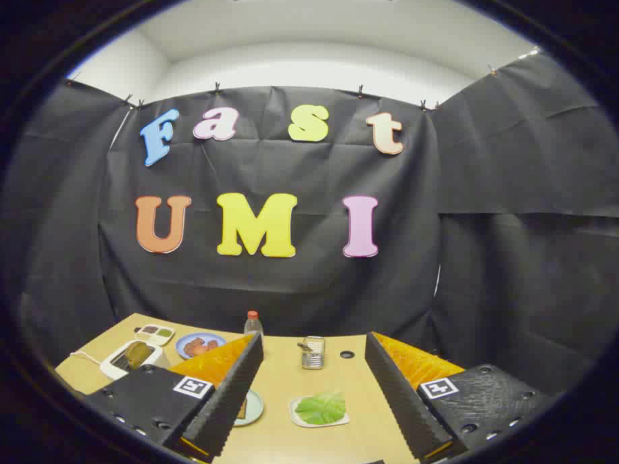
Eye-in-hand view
Question: What is the true 3D distance from the spot at <152, 163> to the spot at <263, 179>?
Answer: About 63.6 cm.

Question: Where along the depth axis is the spot at <205, 173>, counting from the camera?
Answer: About 89.0 cm.

Question: Give me the range from the camera to the spot at <482, 150>.
Answer: About 63.7 cm.

Question: For this image, determine the depth of the spot at <263, 179>.
Answer: About 91.4 cm.

Question: From the spot at <205, 173>, how far is the spot at <229, 296>?
Answer: About 64.8 cm.

